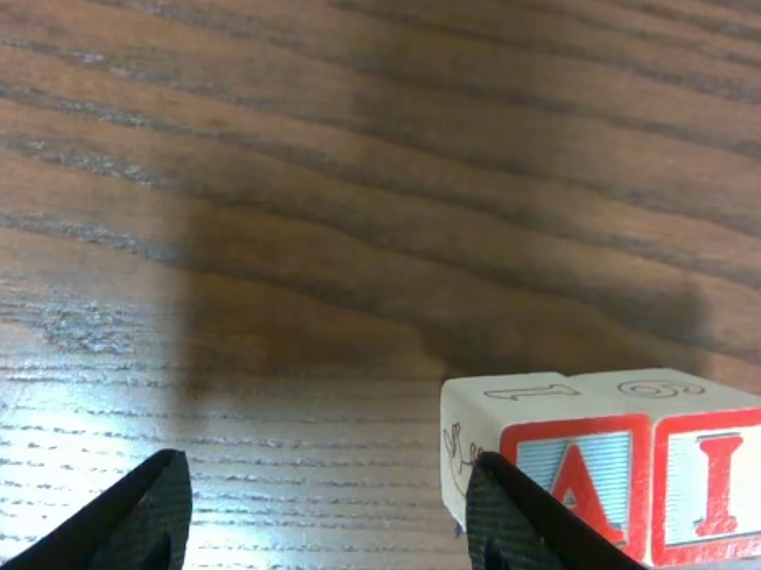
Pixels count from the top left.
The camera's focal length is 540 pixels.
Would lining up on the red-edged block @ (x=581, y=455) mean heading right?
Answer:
yes
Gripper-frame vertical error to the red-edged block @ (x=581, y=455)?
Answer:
up 0.004 metres
